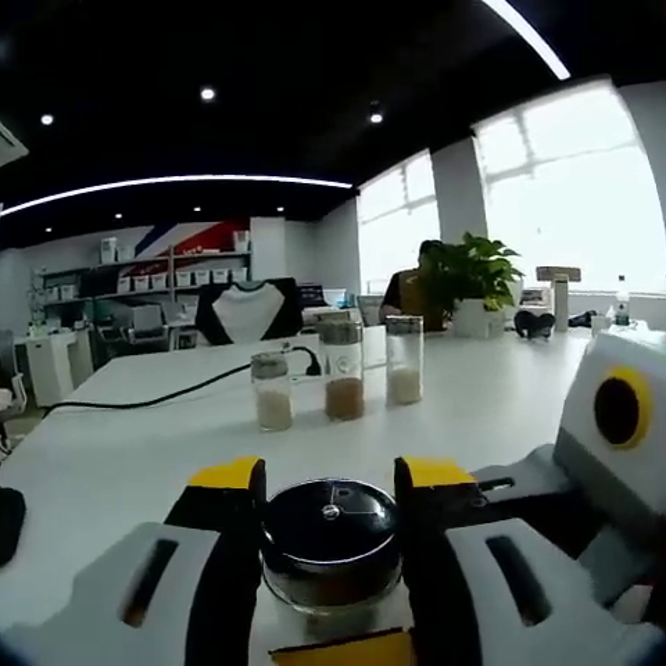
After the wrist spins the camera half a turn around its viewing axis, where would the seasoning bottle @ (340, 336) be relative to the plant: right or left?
right
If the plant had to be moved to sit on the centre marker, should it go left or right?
left
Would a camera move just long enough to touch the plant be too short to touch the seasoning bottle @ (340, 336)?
no
